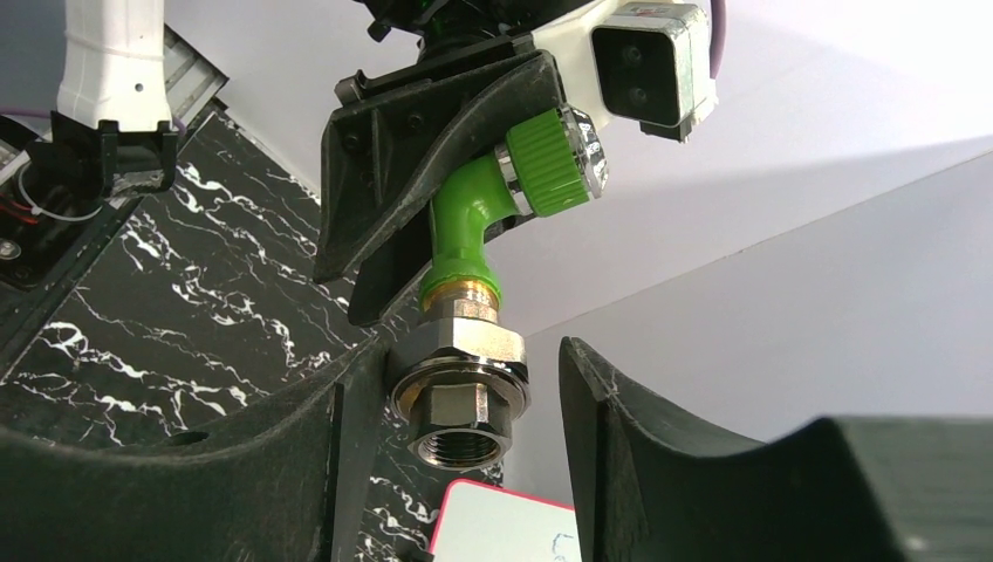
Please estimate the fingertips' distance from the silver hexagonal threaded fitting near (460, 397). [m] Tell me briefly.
That's about 0.024 m.
